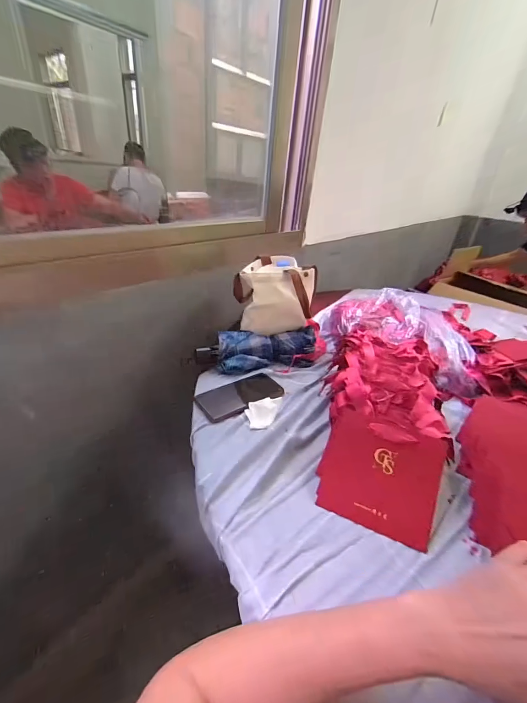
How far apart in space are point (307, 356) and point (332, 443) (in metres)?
0.273

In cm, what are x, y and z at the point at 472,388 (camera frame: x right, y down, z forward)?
(43.5, 7.7, 64.4)

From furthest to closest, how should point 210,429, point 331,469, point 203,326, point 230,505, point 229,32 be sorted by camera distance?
point 229,32
point 203,326
point 210,429
point 331,469
point 230,505

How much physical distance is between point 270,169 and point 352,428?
0.701 meters

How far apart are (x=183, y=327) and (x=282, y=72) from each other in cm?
64.9

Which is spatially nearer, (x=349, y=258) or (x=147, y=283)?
(x=147, y=283)

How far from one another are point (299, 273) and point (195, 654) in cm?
61.1

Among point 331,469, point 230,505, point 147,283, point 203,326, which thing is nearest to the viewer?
point 230,505

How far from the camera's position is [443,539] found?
0.393m

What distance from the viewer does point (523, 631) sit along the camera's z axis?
0.676 feet

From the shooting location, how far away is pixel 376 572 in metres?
0.357

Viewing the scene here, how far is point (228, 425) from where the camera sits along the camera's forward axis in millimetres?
527

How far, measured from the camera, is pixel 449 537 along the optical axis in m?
0.398

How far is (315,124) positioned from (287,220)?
0.872ft

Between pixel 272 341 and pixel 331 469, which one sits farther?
pixel 272 341

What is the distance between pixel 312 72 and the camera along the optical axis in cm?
81.2

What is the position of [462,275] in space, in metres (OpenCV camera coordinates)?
(1.205, -0.462, 1.874)

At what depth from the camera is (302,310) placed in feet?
2.232

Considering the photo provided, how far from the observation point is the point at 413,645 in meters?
0.234

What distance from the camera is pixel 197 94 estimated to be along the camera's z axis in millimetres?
1220

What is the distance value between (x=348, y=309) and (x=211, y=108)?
1.073 meters

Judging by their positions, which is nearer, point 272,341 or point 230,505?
point 230,505

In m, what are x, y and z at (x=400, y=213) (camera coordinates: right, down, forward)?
(0.700, -0.703, 1.579)
